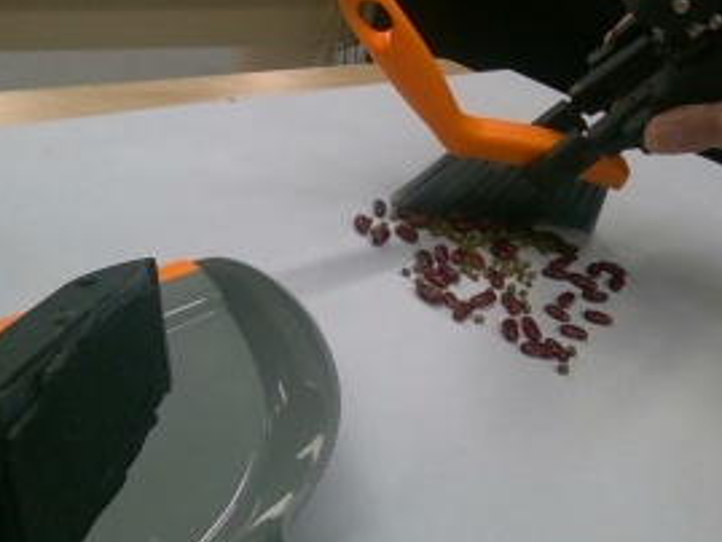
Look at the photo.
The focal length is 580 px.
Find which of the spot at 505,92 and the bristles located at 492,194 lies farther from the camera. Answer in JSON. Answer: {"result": "spot at 505,92"}
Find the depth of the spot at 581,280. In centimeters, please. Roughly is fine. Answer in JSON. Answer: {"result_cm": 34}
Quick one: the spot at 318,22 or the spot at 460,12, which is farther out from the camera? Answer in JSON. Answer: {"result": "spot at 318,22"}
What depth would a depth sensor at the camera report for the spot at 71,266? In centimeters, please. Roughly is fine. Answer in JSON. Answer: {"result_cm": 27}
